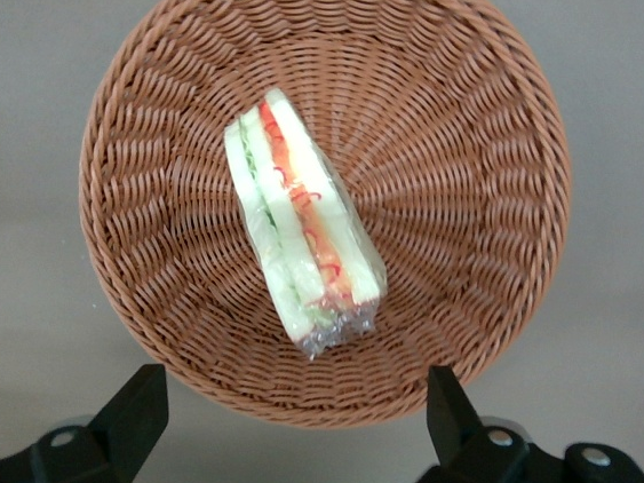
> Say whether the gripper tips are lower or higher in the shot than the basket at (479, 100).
lower
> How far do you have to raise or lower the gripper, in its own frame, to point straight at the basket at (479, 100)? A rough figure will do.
113 millimeters up
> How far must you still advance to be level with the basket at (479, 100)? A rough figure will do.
132 millimeters
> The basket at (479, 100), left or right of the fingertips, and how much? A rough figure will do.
104 millimeters right
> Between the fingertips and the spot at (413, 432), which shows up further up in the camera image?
the fingertips
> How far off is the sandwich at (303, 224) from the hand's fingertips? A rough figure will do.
77 millimeters
